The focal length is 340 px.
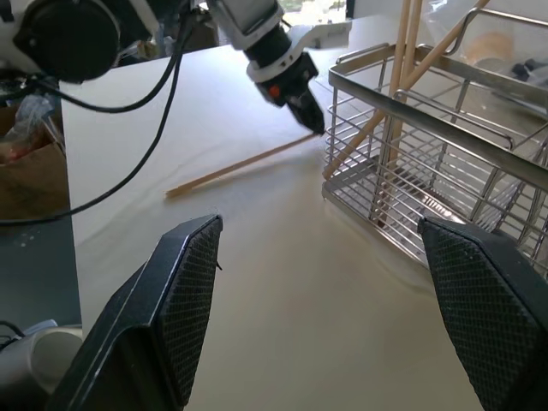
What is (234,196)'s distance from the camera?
37.1cm

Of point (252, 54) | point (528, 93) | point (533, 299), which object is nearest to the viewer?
point (533, 299)

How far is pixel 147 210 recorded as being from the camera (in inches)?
14.08

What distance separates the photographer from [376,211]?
0.320 meters

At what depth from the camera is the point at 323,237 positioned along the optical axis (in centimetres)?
32.6

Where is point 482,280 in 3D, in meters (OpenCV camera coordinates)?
(0.044, 0.016, 0.070)

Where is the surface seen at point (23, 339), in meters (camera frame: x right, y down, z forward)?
(-0.268, 0.146, 0.365)

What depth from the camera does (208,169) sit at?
405 millimetres

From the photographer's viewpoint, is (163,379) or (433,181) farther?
(433,181)

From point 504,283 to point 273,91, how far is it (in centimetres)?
32.7

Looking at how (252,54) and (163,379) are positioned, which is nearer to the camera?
(163,379)

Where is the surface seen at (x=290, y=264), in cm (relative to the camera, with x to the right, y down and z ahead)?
(1.9, 5.2, 30.5)

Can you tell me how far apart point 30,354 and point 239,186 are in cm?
28.1

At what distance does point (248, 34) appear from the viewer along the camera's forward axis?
30.0 cm

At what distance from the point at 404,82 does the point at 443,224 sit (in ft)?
0.730

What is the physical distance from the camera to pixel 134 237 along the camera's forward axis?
332 mm

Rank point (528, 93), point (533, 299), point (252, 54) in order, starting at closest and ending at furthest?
point (533, 299) → point (528, 93) → point (252, 54)

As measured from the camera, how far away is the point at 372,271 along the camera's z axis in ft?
0.973

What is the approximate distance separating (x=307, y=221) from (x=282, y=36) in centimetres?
18.0

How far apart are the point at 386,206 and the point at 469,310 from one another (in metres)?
0.259

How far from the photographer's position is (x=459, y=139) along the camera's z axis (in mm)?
194

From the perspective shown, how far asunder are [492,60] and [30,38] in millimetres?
631
